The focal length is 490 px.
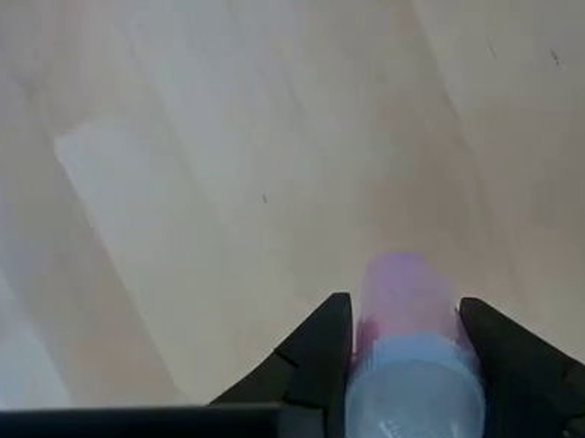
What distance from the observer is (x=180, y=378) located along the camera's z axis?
0.201 m

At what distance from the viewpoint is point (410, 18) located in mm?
153

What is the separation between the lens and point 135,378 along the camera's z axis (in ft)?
0.681

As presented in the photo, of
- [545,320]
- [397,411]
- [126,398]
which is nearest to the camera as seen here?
[397,411]

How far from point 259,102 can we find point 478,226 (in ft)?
0.283

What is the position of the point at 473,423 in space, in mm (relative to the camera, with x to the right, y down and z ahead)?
(30, 35, 76)

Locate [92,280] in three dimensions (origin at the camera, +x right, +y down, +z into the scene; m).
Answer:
(-0.078, 0.025, 0.205)

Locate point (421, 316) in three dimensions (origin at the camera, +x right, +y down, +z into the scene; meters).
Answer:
(0.024, 0.018, 0.087)

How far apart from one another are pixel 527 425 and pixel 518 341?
0.051 ft

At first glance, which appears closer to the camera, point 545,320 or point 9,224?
point 545,320

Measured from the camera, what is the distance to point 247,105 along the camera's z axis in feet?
0.571

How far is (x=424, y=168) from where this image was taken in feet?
0.521

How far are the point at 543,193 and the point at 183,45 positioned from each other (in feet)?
0.436

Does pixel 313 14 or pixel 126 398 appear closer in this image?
pixel 313 14

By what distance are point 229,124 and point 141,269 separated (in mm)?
67

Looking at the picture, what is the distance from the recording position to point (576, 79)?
0.460ft

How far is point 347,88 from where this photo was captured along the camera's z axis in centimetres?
16.3

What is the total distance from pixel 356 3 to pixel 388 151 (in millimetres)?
48

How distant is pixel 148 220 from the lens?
0.634 ft

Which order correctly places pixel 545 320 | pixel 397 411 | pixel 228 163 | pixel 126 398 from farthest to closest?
pixel 126 398 → pixel 228 163 → pixel 545 320 → pixel 397 411

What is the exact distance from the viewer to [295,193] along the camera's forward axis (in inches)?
6.85

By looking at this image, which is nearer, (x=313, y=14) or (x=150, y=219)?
(x=313, y=14)

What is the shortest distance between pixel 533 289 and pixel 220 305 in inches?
4.52
